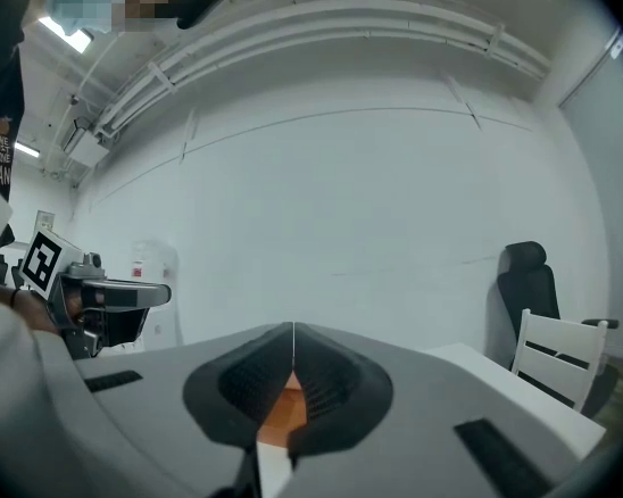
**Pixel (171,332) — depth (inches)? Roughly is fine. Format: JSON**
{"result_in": 37}

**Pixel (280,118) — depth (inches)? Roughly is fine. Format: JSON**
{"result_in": 41}

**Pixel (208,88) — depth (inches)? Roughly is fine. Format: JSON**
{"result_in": 51}

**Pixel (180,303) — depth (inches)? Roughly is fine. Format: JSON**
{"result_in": 40}

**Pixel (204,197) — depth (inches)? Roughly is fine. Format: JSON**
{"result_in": 42}

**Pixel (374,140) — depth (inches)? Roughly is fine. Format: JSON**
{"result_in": 37}

